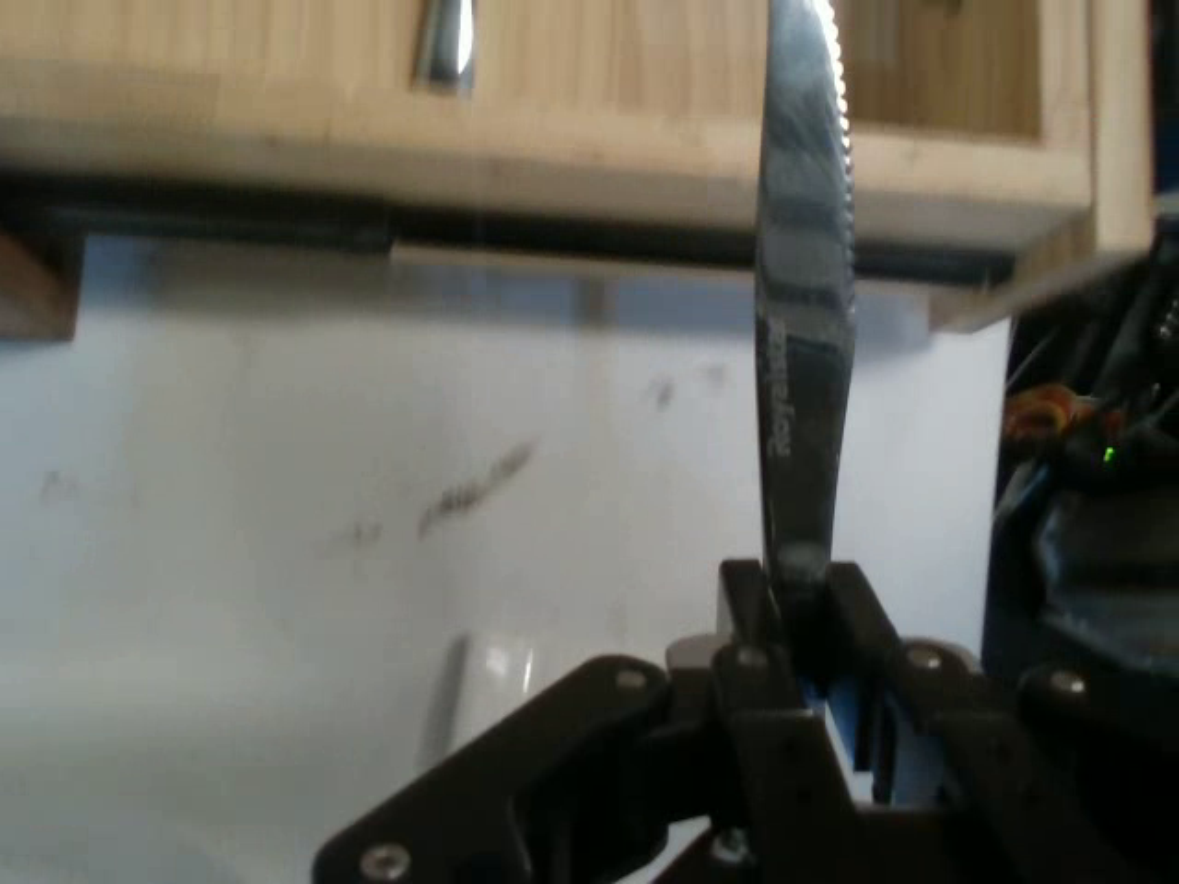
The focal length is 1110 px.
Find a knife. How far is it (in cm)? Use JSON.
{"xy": [804, 312], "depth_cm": 16.3}
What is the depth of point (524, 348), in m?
0.388
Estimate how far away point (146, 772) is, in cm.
35.1
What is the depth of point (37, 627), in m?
0.352
